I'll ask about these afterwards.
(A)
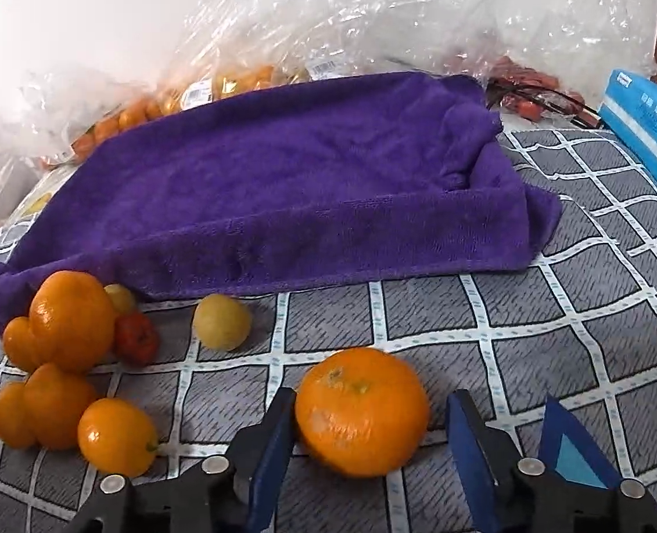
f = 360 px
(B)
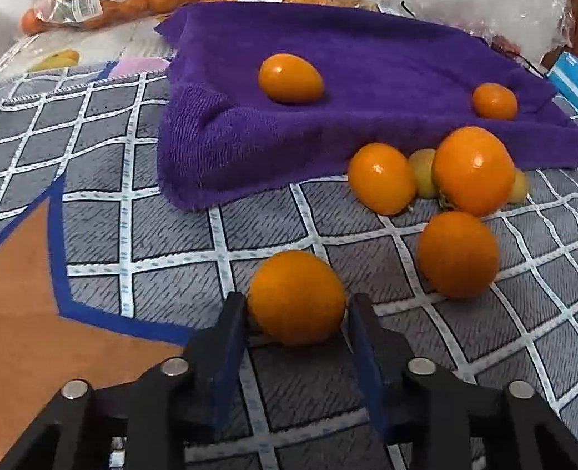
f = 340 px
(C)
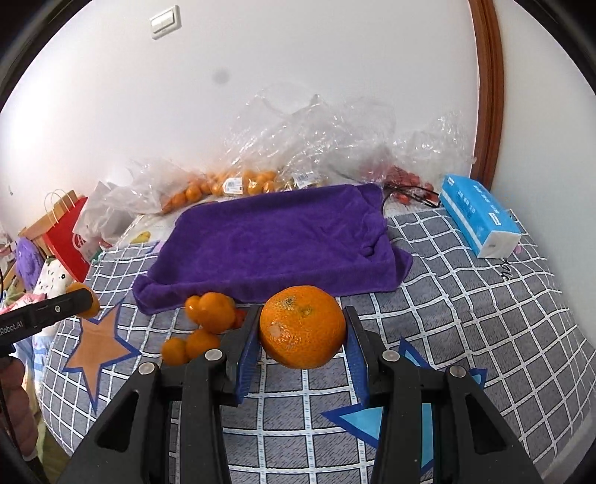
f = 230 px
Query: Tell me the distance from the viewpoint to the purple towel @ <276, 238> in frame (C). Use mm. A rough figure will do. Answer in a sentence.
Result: The depth is 355 millimeters.
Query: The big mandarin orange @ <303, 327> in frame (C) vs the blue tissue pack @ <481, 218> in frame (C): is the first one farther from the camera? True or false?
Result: False.
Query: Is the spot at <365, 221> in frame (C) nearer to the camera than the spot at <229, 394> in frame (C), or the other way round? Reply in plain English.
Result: The spot at <229, 394> in frame (C), by the look of it.
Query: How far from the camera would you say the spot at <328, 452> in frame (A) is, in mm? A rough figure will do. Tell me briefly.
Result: Roughly 90 millimeters.
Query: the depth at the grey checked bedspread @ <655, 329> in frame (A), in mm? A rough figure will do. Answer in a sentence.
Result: The grey checked bedspread @ <655, 329> in frame (A) sits about 101 millimeters away.
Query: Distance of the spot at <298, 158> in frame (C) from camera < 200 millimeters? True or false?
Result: False.
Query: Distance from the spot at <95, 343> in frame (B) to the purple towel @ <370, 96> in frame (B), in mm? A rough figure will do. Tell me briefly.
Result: Roughly 232 millimeters.
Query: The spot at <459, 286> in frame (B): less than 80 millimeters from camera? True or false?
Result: False.
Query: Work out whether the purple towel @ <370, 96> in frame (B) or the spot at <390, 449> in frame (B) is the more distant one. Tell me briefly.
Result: The purple towel @ <370, 96> in frame (B), I'd say.
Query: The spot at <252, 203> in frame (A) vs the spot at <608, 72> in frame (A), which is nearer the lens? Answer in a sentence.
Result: The nearer one is the spot at <252, 203> in frame (A).
